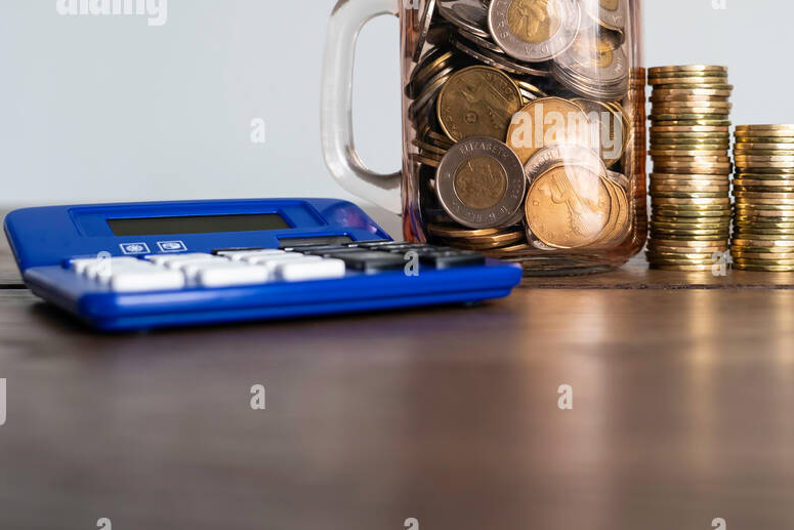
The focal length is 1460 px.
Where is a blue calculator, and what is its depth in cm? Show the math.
Pixel: (235, 262)
Opposite edges: (11, 251), (518, 271)
Apparent size = sqrt((518 - 11)**2 + (271 - 251)**2) = 507 px
Actual size ~ 13.1 cm
Depth = focal length * actual size / apparent size = 1460 * 13.1 / 507 = 37.7 cm
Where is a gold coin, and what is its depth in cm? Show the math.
Pixel: (568, 206)
Opposite edges: (530, 229), (606, 182)
Apparent size = sqrt((606 - 530)**2 + (229 - 182)**2) = 89 px
Actual size ~ 2.7 cm
Depth = focal length * actual size / apparent size = 1460 * 2.7 / 89 = 44.3 cm
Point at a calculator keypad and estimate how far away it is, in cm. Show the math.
Pixel: (263, 266)
Opposite edges: (68, 266), (478, 253)
Apparent size = sqrt((478 - 68)**2 + (266 - 253)**2) = 410 px
Actual size ~ 10.3 cm
Depth = focal length * actual size / apparent size = 1460 * 10.3 / 410 = 36.7 cm
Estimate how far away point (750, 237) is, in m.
0.472
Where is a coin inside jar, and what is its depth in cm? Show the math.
Pixel: (481, 182)
Opposite edges: (459, 141), (503, 226)
Apparent size = sqrt((503 - 459)**2 + (226 - 141)**2) = 96 px
Actual size ~ 2.8 cm
Depth = focal length * actual size / apparent size = 1460 * 2.8 / 96 = 42.6 cm
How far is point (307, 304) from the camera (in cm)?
36.3
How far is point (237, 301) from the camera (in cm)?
35.2
